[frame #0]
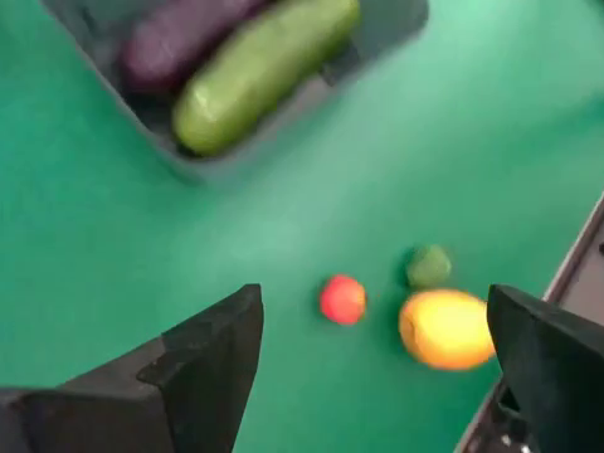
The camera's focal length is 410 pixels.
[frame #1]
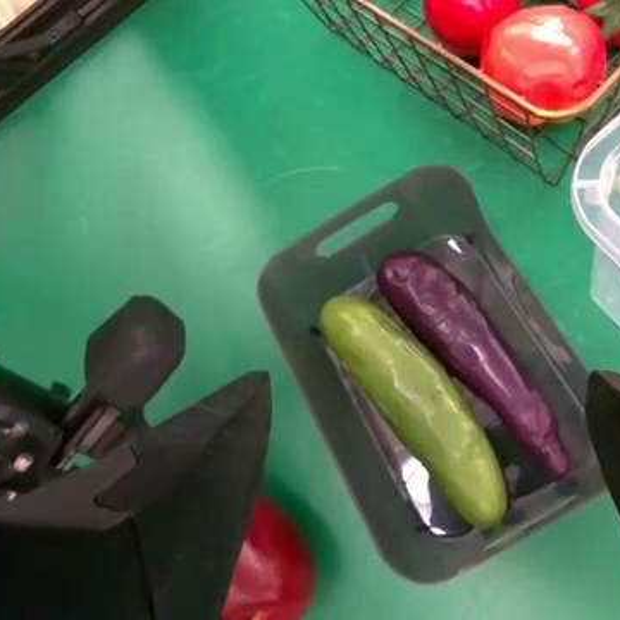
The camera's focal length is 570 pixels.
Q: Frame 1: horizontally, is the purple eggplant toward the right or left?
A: right
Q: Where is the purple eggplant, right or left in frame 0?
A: left
